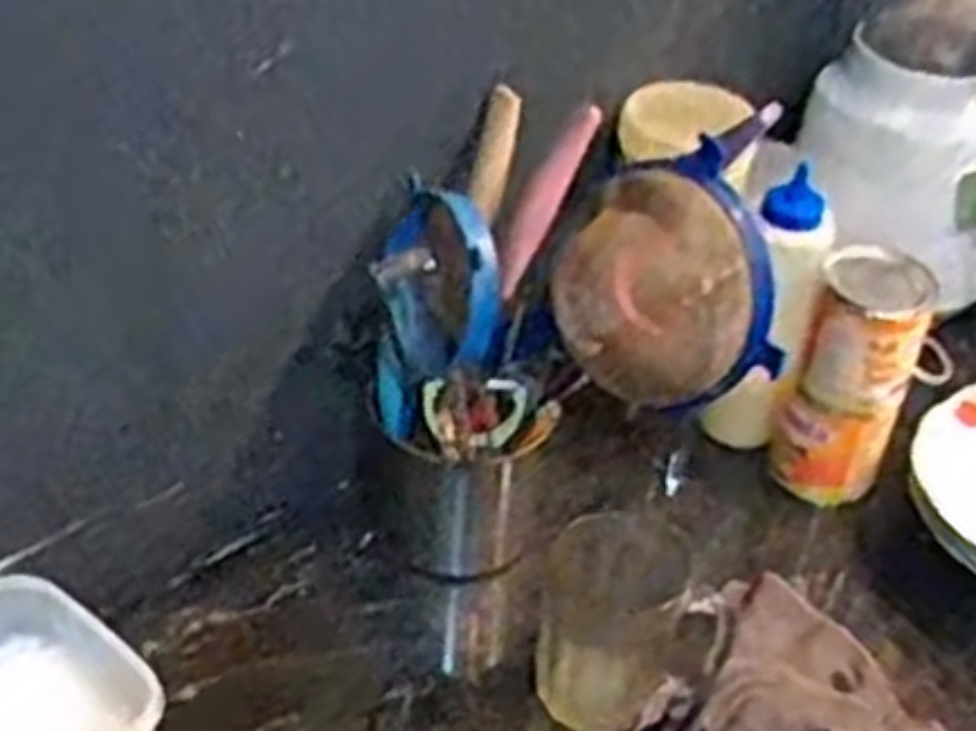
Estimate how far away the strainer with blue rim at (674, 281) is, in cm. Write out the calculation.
Edges: (701, 143), (699, 412)
Real span ≈ 14.2 cm
Span in the image = sqrt((701 - 699)^2 + (412 - 143)^2) = 269 px
Focal length ≈ 1440 px
Distance = focal length * real span / span in the image = 1440 * 14.2 / 269 = 76.0 cm
